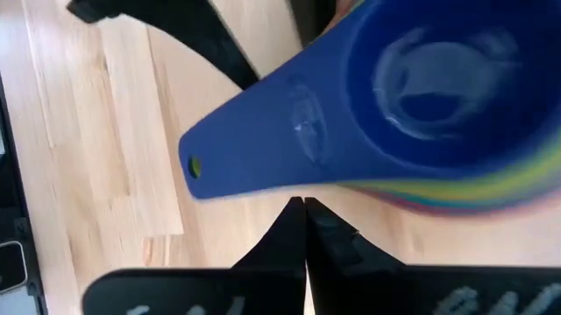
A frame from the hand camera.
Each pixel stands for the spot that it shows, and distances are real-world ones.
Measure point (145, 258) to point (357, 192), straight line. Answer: 169 mm
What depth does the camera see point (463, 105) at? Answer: 77 mm
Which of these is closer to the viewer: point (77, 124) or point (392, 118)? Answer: point (392, 118)
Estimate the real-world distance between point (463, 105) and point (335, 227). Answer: 48 mm
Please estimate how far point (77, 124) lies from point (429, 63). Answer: 268 mm
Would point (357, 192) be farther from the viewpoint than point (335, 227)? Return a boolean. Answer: true
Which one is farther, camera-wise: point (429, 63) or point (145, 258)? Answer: point (145, 258)
